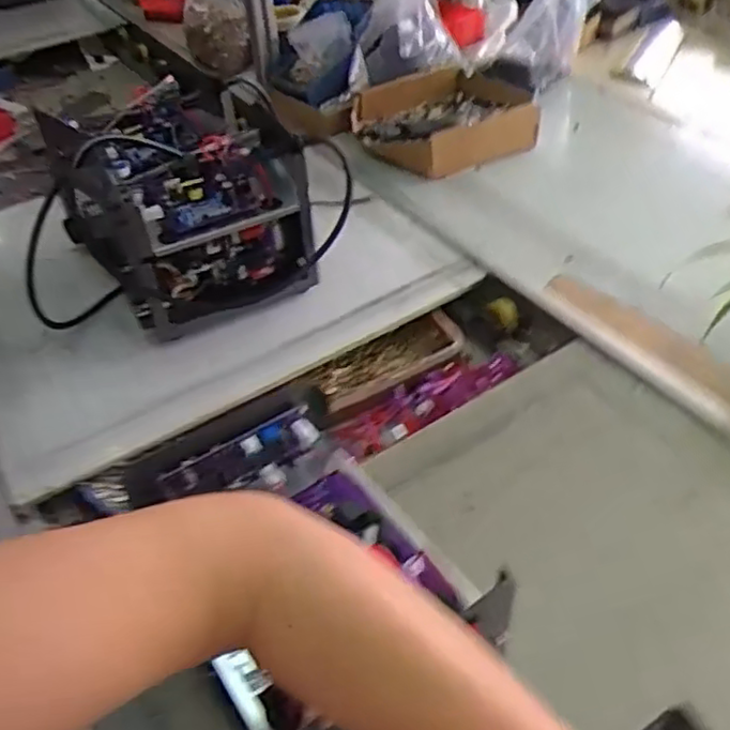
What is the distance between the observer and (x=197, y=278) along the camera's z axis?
0.847 meters

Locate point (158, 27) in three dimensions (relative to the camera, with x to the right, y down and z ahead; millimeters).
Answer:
(-559, -917, 1950)

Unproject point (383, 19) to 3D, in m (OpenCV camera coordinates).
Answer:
(0.033, -0.609, 1.267)

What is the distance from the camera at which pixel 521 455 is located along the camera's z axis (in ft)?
2.283

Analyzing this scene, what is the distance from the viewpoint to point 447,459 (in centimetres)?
70.2

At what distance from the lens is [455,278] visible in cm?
93.5

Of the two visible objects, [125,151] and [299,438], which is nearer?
[299,438]

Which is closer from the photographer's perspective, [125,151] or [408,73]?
[125,151]

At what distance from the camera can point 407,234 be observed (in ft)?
3.335

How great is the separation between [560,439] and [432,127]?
609 millimetres

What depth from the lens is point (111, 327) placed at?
0.922 m

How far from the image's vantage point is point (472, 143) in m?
1.115

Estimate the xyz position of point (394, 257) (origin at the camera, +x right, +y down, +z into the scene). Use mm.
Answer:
(40, -146, 973)

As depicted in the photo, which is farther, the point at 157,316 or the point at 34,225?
the point at 34,225

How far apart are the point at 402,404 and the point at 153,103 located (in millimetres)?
519

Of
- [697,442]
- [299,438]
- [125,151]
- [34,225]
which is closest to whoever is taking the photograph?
[299,438]

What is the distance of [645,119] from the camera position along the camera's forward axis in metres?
1.258

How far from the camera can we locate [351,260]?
38.15 inches

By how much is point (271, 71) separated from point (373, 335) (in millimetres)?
734

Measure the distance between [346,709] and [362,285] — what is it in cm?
68.4

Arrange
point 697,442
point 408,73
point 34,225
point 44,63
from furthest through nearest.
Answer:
point 44,63 → point 408,73 → point 34,225 → point 697,442

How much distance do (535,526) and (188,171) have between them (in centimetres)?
56.4

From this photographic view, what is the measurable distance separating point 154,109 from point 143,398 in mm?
413
